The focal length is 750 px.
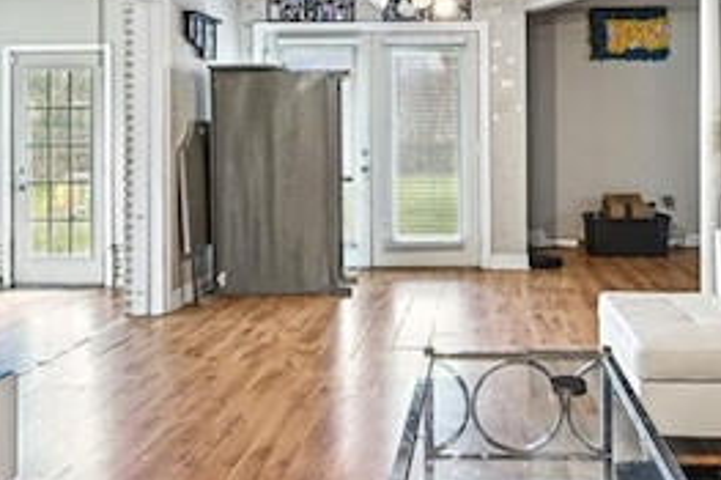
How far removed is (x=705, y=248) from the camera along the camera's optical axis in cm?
457

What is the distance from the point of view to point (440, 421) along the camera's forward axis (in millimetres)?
2950

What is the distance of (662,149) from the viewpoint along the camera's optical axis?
7458 millimetres

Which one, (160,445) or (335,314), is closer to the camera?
(160,445)

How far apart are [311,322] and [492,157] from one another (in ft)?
8.07

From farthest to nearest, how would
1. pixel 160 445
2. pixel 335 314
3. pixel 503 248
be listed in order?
pixel 503 248, pixel 335 314, pixel 160 445

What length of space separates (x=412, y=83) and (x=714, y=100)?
2.85m

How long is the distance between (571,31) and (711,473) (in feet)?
18.8

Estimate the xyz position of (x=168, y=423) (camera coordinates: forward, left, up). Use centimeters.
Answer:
(347, 78, -74)

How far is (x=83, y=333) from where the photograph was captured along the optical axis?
16.9 ft

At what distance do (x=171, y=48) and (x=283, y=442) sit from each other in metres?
3.15

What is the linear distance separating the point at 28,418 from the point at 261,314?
190 centimetres

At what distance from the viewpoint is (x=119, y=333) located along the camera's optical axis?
506 cm

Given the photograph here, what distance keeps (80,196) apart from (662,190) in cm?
553

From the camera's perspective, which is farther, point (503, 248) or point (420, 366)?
point (503, 248)

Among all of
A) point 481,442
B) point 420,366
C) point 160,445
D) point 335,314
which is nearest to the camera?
point 481,442

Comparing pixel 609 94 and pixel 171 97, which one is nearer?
pixel 171 97

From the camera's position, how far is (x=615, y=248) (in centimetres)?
703

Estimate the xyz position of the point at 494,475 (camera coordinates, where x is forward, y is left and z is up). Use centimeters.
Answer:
(248, -44, -73)

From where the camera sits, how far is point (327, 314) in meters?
5.31

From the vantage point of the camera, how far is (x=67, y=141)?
673 centimetres

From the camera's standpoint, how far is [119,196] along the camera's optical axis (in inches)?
244

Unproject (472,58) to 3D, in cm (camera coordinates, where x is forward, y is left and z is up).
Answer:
(649, -102, 163)
